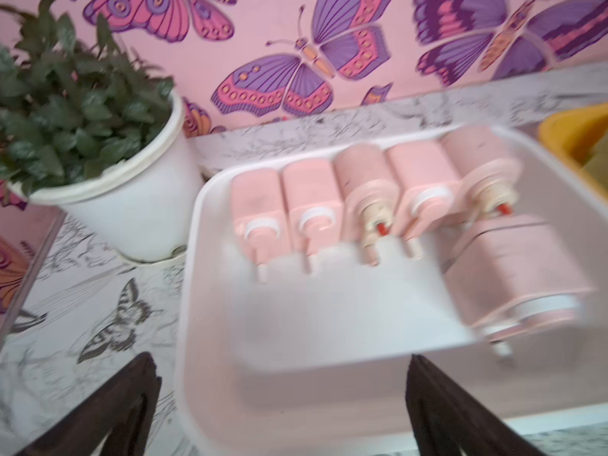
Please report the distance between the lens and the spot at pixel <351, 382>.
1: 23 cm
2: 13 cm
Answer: 1: 23 cm
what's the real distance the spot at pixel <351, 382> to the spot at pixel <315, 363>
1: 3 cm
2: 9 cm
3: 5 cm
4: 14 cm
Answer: 1: 3 cm
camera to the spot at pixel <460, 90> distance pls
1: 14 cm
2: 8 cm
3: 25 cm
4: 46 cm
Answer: 4: 46 cm
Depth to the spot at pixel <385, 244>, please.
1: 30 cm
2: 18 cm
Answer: 1: 30 cm
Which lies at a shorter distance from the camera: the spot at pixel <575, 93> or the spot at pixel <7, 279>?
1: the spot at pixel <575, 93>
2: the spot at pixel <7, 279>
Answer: 2: the spot at pixel <7, 279>
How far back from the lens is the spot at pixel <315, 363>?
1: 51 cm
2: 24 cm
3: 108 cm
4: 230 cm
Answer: 2: 24 cm
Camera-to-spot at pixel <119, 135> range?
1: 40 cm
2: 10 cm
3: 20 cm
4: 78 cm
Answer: 3: 20 cm
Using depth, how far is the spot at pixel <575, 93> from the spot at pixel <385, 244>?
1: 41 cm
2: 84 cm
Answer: 1: 41 cm
